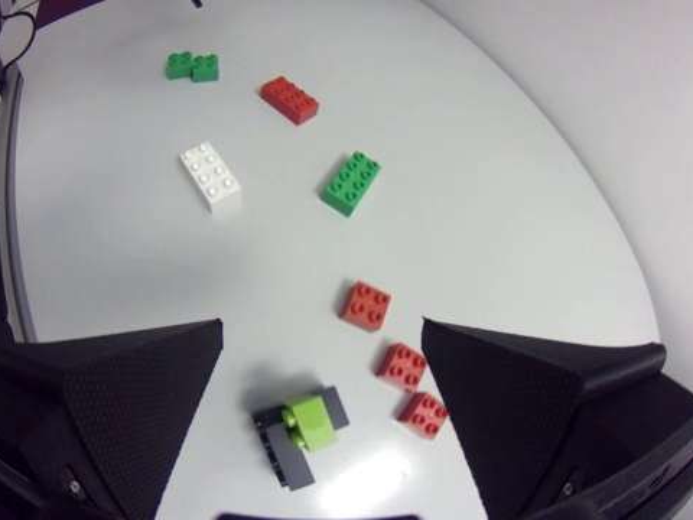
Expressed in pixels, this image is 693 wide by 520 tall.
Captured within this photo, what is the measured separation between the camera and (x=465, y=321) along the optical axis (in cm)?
30.9

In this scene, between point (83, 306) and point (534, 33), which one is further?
point (534, 33)

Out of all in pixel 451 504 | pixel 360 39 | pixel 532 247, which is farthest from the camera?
pixel 360 39

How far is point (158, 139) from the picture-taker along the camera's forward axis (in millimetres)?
281

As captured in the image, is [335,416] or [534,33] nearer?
[335,416]

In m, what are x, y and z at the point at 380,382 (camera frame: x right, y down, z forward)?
(0.029, 0.102, 0.263)

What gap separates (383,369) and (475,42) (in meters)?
0.741

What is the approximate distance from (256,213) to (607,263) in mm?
562

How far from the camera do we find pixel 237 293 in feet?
0.834

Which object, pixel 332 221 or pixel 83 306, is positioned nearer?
pixel 83 306

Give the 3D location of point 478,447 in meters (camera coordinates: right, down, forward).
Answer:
(0.037, 0.052, 0.076)

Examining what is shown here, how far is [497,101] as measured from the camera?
50.3 cm

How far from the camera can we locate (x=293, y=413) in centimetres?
17.8

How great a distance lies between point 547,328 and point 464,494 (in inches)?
8.49

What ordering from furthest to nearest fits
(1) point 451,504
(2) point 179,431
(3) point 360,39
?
(3) point 360,39, (1) point 451,504, (2) point 179,431

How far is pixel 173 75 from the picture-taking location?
31.0 cm

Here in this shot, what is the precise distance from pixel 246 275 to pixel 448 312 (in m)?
0.191

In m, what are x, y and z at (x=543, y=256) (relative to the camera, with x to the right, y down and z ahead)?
(0.264, -0.002, 0.384)

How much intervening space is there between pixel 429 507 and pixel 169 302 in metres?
0.290

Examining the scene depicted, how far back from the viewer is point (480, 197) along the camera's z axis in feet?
1.252

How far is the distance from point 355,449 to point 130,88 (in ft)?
1.480

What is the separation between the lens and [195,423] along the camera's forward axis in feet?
0.677

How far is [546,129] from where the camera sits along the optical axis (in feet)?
1.753
